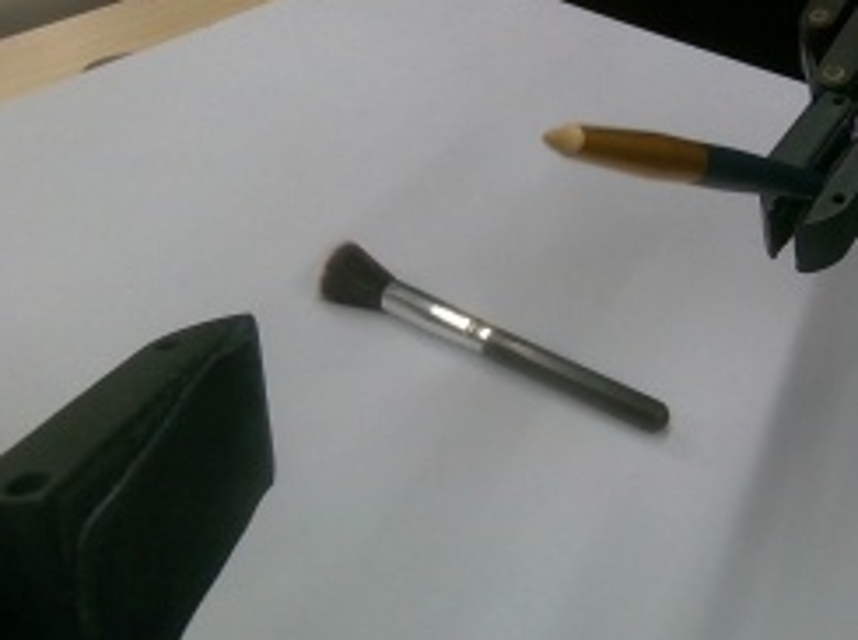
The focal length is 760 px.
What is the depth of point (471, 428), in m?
0.271
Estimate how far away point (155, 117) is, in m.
0.389
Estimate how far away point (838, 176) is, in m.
0.183
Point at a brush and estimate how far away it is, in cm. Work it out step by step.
Location: (362, 285)
Opposite edges: (327, 264), (655, 428)
Apparent span = √((655 - 327)² + (428 - 264)²) = 367 px
True span ≈ 14.2 cm
Distance = focal length × true span / apparent span = 760 × 14.2 / 367 = 29.4 cm
